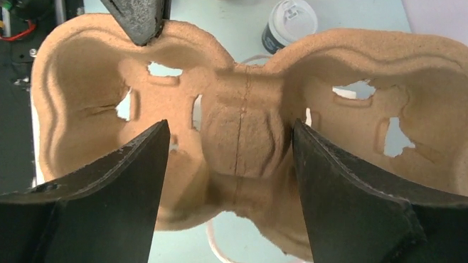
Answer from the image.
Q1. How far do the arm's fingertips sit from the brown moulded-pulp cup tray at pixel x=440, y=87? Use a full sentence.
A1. The distance from the fingertips to the brown moulded-pulp cup tray at pixel x=440, y=87 is 9.5 centimetres.

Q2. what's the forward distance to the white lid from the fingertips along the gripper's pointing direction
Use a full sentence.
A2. The remaining forward travel before the fingers are even with the white lid is 34.2 centimetres.

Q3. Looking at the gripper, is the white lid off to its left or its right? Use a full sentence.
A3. In this image, the white lid sits on the gripper's right.

